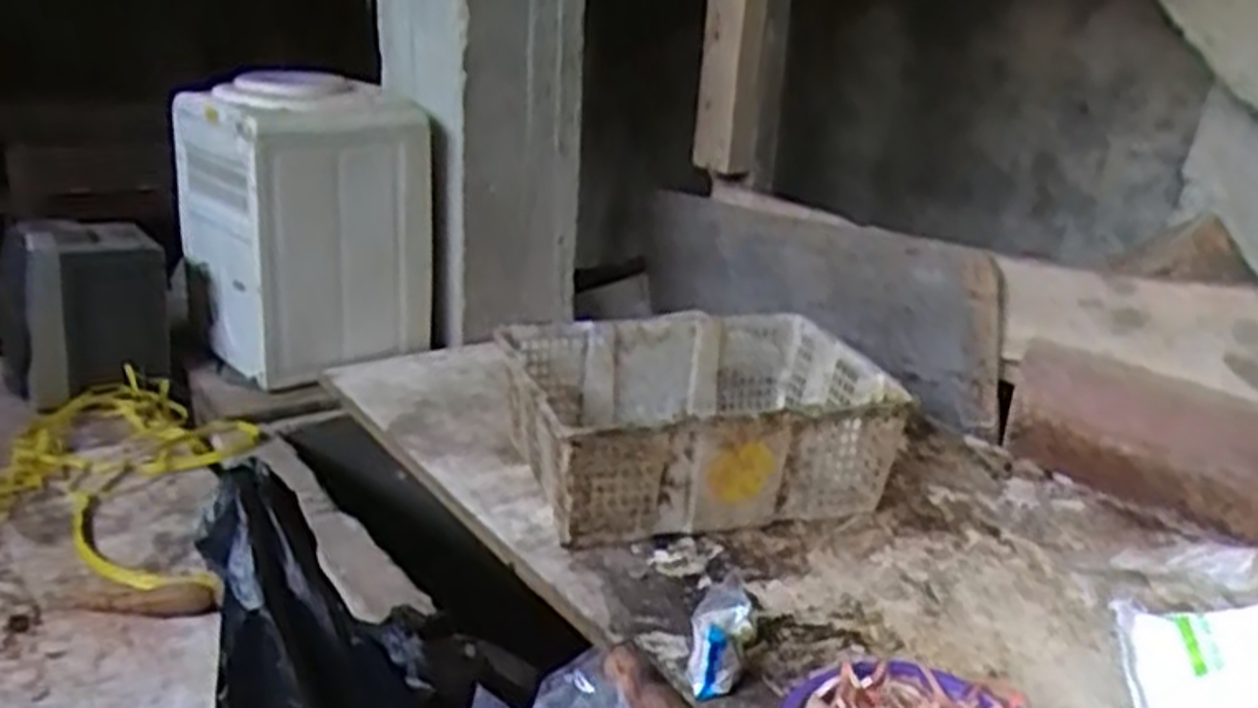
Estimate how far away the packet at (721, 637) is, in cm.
107.0
